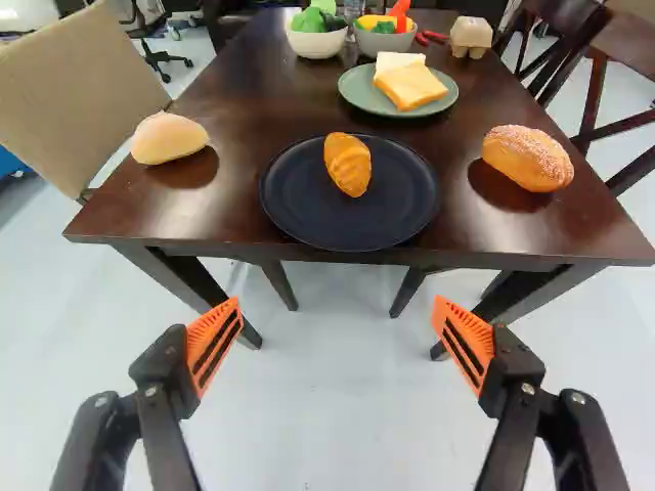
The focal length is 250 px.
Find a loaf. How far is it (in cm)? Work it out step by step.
Pixel: (346, 155)
Edges: (325, 164), (370, 164)
Span in pixels = 370 − 325 = 45 px
Real span ≈ 6.4 cm
Distance from the camera = focal length × real span / span in pixels = 250 × 6.4 / 45 = 35.6 cm
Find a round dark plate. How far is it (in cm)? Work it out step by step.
Pixel: (301, 198)
Edges: (260, 198), (437, 188)
Span in pixels = √((437 − 260)² + (198 − 188)²) = 177 px
Real span ≈ 24.8 cm
Distance from the camera = focal length × real span / span in pixels = 250 × 24.8 / 177 = 35.0 cm
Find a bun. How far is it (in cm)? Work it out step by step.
Pixel: (522, 152)
Edges: (491, 131), (567, 183)
Span in pixels = √((567 − 491)² + (183 − 131)²) = 92 px
Real span ≈ 13.0 cm
Distance from the camera = focal length × real span / span in pixels = 250 × 13.0 / 92 = 35.3 cm
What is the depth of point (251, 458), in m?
0.743
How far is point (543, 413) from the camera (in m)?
0.102
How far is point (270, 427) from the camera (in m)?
0.787
